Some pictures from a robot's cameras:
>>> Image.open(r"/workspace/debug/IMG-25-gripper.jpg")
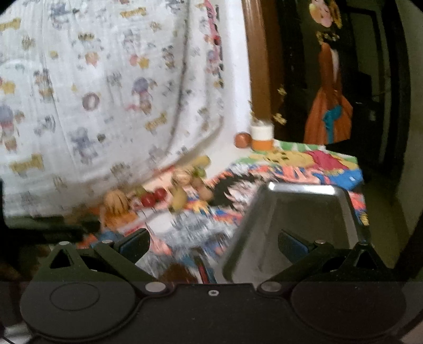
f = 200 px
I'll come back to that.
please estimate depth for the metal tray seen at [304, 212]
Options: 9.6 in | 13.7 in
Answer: 13.7 in
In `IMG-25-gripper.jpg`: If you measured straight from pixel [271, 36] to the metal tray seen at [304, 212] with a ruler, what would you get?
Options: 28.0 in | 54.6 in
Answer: 28.0 in
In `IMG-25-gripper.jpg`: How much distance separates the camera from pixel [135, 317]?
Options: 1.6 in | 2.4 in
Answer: 1.6 in
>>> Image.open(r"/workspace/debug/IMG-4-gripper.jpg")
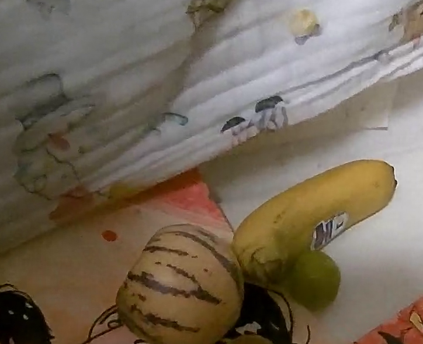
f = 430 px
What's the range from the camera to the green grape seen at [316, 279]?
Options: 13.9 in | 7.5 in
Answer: 7.5 in
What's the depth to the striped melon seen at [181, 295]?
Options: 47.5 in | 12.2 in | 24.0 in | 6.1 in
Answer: 6.1 in
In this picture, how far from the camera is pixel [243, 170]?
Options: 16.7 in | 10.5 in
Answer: 10.5 in
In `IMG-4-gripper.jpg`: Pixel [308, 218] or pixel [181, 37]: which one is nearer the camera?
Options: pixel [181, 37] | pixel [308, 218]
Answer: pixel [181, 37]
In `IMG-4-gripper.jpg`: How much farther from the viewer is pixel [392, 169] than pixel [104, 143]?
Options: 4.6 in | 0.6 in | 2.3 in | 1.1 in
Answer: 2.3 in
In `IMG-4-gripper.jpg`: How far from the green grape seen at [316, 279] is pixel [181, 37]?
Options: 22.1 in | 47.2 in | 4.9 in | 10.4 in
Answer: 4.9 in
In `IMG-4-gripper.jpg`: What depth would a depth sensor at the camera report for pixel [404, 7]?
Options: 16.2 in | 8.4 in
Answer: 8.4 in
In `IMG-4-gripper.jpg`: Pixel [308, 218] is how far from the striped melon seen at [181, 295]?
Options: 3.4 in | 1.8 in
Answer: 3.4 in
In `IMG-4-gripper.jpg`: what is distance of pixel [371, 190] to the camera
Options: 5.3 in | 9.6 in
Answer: 9.6 in
